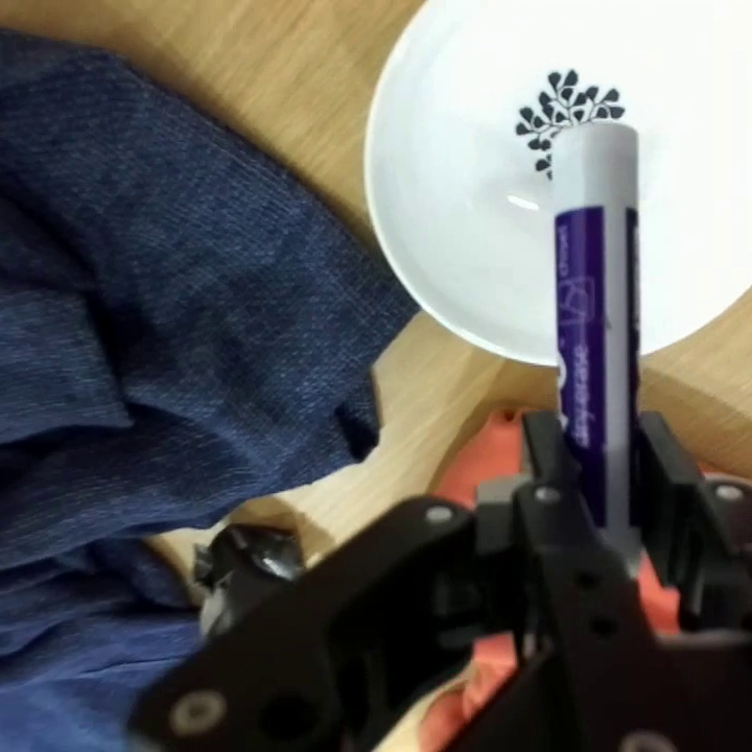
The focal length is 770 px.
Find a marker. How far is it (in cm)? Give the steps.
Pixel: (587, 282)
Edge pixels: (557, 343), (638, 342)
Apparent size = sqrt((638 - 557)**2 + (343 - 342)**2) = 81 px
Actual size ~ 1.6 cm
Distance = focal length * actual size / apparent size = 770 * 1.6 / 81 = 15.2 cm
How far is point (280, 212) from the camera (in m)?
0.327
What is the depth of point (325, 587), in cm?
10.3
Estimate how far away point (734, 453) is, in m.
0.401
